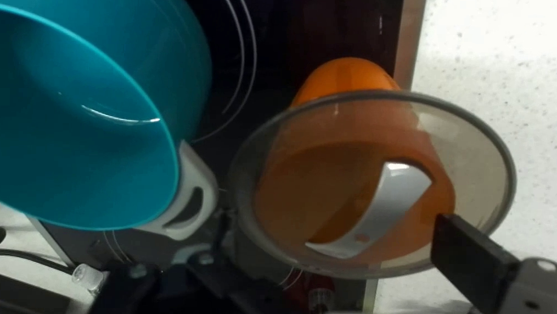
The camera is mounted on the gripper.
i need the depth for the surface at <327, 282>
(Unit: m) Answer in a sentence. The camera sees the surface at <327, 282> at a depth of 0.37 m.
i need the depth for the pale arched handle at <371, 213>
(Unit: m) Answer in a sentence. The camera sees the pale arched handle at <371, 213> at a depth of 0.15 m.
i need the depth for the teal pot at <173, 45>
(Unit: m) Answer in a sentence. The camera sees the teal pot at <173, 45> at a depth of 0.16 m.
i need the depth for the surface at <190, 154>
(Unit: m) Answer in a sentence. The camera sees the surface at <190, 154> at a depth of 0.16 m.
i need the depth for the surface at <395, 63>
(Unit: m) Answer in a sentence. The camera sees the surface at <395, 63> at a depth of 0.21 m.
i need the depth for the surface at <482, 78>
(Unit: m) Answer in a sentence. The camera sees the surface at <482, 78> at a depth of 0.22 m.
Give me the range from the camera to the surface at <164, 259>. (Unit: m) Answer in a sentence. The surface at <164, 259> appears at a camera distance of 0.37 m.
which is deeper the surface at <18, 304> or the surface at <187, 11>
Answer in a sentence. Of the surface at <18, 304> and the surface at <187, 11>, the one farther from the camera is the surface at <18, 304>.
